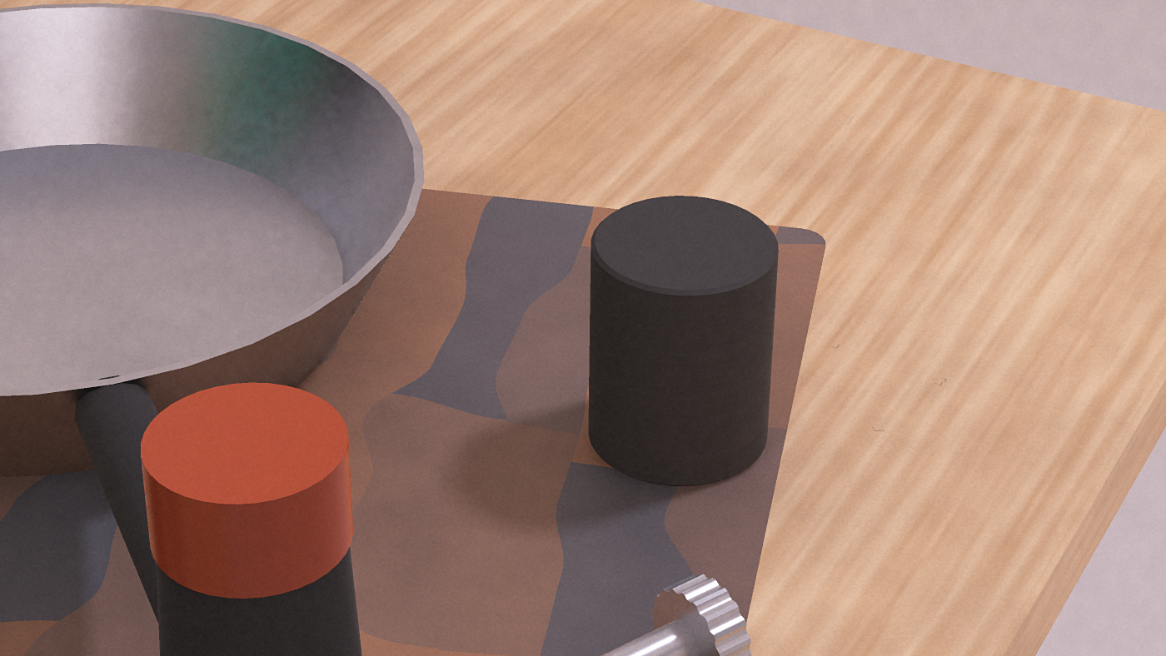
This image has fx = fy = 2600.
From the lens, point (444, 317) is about eighty-three centimetres away.
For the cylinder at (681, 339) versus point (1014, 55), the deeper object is point (1014, 55).
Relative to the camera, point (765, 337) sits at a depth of seventy-four centimetres.
